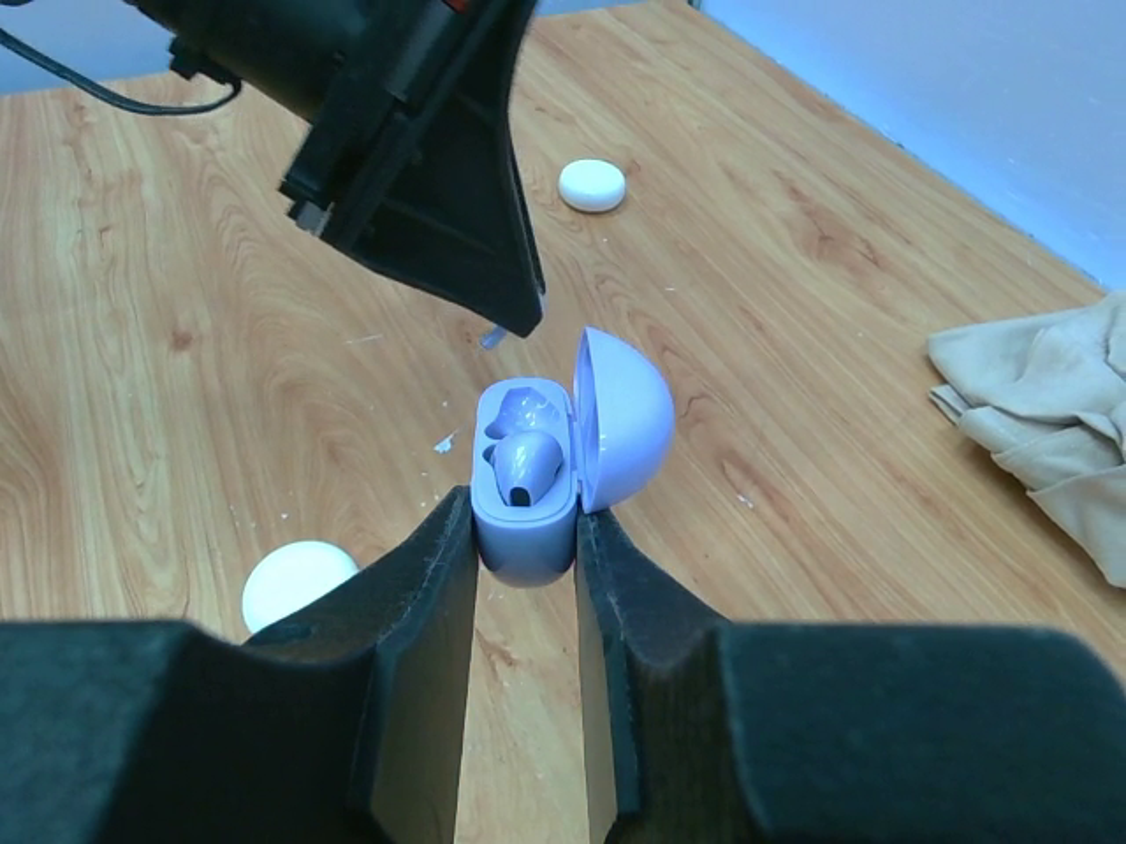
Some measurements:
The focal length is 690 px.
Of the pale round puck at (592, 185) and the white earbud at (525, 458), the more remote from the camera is the pale round puck.
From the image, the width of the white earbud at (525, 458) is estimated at 14 mm.
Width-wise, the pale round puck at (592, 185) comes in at 49 mm.
